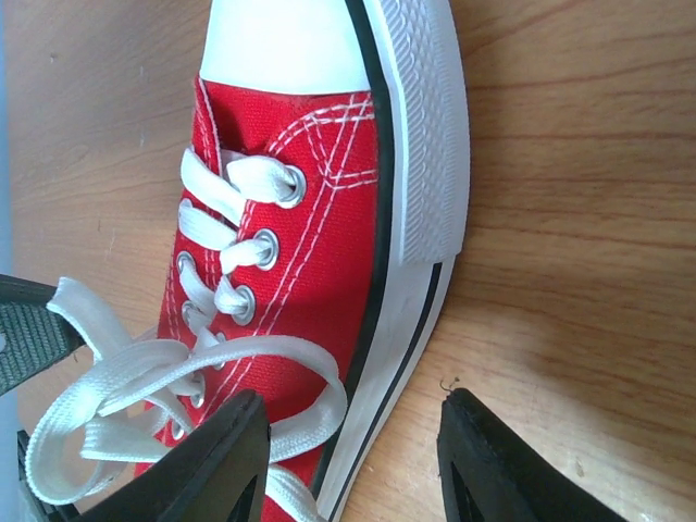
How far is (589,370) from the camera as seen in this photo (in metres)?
0.10

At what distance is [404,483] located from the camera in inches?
5.29

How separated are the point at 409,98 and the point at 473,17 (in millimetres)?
42

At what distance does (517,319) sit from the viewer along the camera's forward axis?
107mm

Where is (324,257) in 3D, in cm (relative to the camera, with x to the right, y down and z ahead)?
(-0.5, -0.1, 9.8)

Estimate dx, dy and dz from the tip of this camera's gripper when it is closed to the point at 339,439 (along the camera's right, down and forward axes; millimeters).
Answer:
(-3, 16, 23)

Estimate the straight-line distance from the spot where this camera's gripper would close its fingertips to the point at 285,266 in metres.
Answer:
0.04

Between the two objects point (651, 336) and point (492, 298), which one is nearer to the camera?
point (651, 336)

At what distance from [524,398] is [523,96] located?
75 mm

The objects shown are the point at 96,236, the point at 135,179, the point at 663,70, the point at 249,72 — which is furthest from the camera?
the point at 96,236

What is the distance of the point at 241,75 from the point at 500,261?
0.266 ft

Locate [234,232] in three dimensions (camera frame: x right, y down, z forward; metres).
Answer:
(-0.032, -0.008, 0.119)

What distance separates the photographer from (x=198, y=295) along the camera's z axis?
0.415ft

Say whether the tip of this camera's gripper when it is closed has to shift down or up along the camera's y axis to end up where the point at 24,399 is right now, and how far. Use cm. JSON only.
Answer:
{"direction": "down", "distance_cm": 14.8}

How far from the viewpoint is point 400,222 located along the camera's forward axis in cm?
9.6

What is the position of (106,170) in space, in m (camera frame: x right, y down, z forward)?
(-0.173, -0.064, 0.301)

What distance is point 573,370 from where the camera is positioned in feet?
0.32

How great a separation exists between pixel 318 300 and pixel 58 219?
0.40 meters

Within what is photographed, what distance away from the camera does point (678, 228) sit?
84 mm

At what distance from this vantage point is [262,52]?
0.10 metres

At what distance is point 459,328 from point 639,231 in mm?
49

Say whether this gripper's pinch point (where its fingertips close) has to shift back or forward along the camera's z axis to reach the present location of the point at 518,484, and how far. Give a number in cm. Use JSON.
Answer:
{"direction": "back", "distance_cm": 4.0}

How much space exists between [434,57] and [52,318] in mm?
113

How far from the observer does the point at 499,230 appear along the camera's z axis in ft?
0.36

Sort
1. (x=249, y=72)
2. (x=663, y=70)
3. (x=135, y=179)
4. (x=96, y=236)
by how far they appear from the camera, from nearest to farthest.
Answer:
1. (x=663, y=70)
2. (x=249, y=72)
3. (x=135, y=179)
4. (x=96, y=236)

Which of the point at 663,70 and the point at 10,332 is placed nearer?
the point at 663,70
